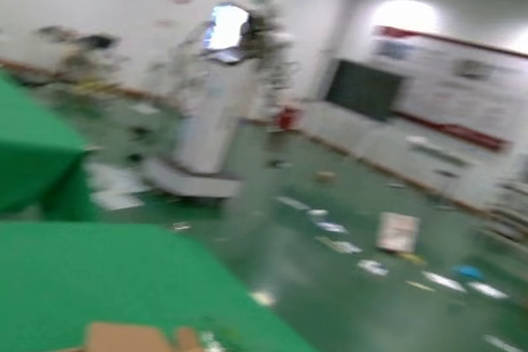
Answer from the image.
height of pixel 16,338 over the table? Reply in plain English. Its height is 0.0 inches.
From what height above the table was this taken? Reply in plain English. The camera is at 17.4 inches.
